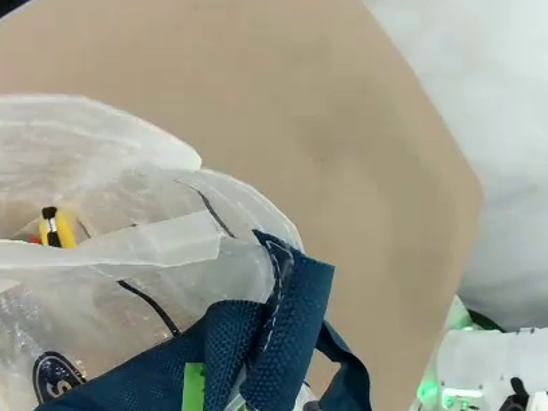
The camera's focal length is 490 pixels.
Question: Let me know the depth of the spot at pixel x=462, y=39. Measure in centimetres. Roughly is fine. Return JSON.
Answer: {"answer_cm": 113}

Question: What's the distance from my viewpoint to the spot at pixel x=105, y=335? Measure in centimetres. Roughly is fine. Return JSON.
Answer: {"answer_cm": 32}

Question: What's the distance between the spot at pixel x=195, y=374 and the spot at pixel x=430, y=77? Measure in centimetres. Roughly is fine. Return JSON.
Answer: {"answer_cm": 125}

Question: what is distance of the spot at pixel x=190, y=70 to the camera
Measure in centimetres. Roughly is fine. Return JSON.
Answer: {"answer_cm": 45}

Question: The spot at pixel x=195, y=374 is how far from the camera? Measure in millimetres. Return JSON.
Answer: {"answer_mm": 129}

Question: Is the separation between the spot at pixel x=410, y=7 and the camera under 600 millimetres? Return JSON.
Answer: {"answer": false}

